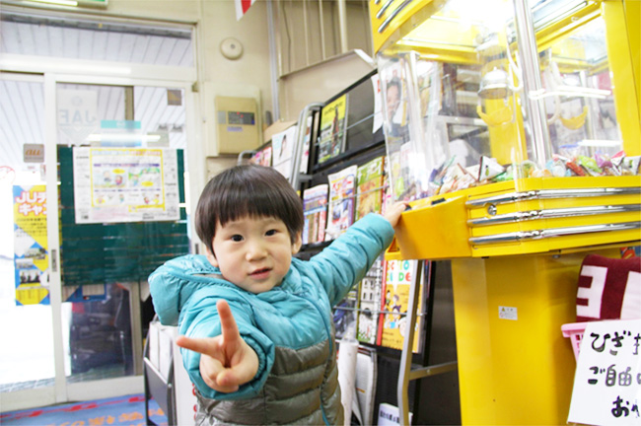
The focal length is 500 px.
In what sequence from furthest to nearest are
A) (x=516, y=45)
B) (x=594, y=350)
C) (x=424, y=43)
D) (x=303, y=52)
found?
(x=303, y=52), (x=424, y=43), (x=516, y=45), (x=594, y=350)

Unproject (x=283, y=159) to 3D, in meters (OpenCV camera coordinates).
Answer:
(-0.23, -0.34, 3.12)

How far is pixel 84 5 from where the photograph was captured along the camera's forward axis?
3.88m

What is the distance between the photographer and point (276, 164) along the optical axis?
10.6 ft

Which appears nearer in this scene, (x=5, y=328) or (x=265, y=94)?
(x=5, y=328)

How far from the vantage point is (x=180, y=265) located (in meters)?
1.02

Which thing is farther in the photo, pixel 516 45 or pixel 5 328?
pixel 5 328

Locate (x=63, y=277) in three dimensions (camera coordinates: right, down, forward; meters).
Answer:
(-1.93, 0.48, 3.73)

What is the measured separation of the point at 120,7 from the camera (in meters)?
3.98

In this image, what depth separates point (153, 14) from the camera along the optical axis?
13.3 feet

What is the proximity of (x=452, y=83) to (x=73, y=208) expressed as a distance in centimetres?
330

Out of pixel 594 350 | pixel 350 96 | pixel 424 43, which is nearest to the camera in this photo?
pixel 594 350

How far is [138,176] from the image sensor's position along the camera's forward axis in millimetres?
3965

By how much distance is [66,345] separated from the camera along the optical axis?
3.72 metres

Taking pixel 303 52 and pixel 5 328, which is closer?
pixel 5 328

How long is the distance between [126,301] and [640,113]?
3.66m

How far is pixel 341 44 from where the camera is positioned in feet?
13.3

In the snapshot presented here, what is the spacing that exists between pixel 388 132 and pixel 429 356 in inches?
34.9

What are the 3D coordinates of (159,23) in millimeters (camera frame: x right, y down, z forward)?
(-1340, -1577, 4133)

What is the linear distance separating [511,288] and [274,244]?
1.81 ft

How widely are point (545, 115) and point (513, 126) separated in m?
0.08

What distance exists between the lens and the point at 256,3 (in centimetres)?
438

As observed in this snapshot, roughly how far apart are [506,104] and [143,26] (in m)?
3.73
